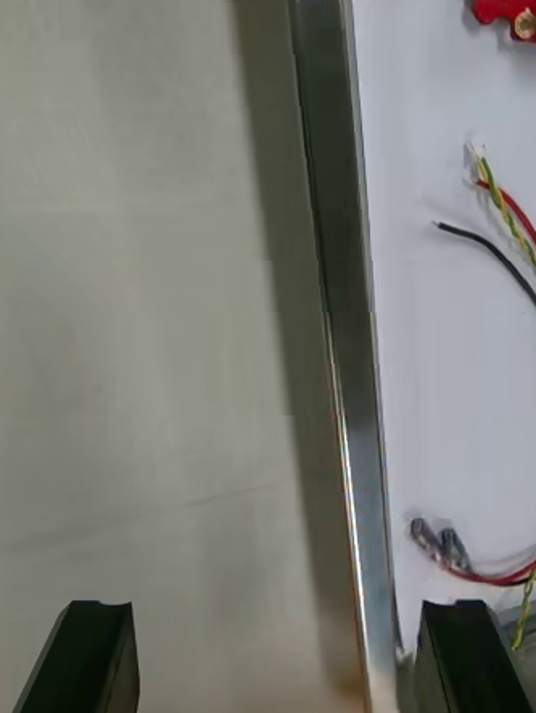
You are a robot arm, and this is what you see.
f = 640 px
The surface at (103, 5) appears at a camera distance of 138 mm.
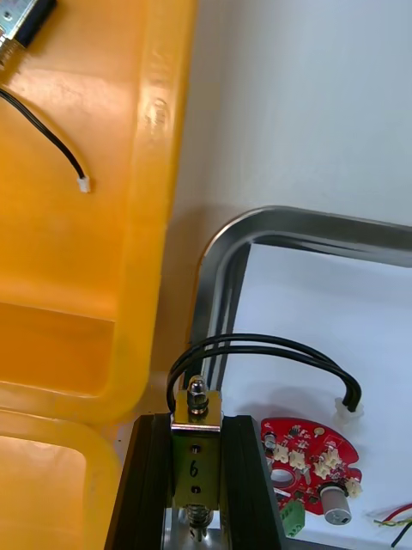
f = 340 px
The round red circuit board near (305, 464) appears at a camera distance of 211 mm.
